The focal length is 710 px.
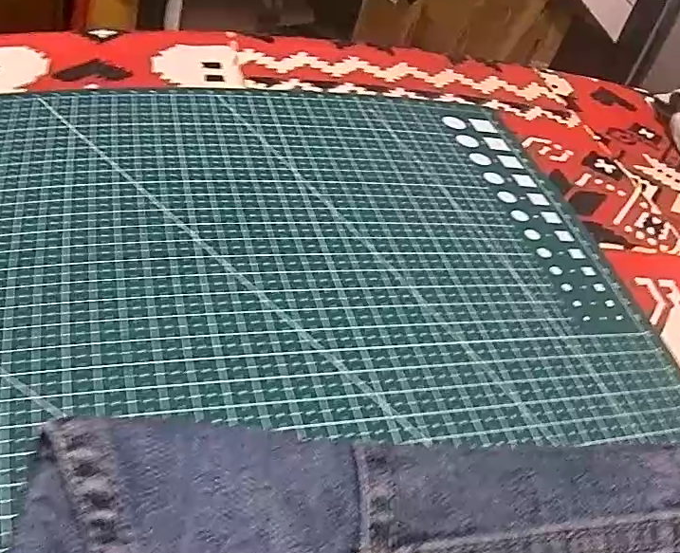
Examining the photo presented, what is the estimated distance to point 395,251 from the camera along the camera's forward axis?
0.948ft

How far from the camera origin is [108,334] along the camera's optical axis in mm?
225

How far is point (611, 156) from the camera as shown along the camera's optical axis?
42.2 centimetres

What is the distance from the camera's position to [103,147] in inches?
12.08

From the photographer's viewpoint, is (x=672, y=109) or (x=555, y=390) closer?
(x=555, y=390)

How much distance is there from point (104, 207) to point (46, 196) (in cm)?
2.6

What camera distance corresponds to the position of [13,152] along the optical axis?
0.957 ft

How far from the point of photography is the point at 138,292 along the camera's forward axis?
0.242 m

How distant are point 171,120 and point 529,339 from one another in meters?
0.197

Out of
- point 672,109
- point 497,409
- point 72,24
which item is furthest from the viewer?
point 72,24

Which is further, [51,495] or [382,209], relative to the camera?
[382,209]

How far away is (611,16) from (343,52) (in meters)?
1.053

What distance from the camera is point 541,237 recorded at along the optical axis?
32.4 cm

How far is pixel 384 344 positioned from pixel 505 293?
0.219 feet

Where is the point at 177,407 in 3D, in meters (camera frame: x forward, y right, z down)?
(0.209, -0.050, 0.038)

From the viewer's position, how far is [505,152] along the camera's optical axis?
1.254 feet

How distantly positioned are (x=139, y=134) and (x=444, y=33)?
1.153m

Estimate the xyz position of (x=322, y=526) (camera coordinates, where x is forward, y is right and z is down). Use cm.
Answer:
(15.6, -0.4, 5.7)

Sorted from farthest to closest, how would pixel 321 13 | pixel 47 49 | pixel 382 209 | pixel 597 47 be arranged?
1. pixel 321 13
2. pixel 597 47
3. pixel 47 49
4. pixel 382 209

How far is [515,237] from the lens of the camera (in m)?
0.318

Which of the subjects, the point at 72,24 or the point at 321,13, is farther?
the point at 321,13

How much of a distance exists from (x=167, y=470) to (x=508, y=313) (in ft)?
0.533

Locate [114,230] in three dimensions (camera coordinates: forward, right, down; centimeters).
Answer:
(26.5, -8.7, -2.1)
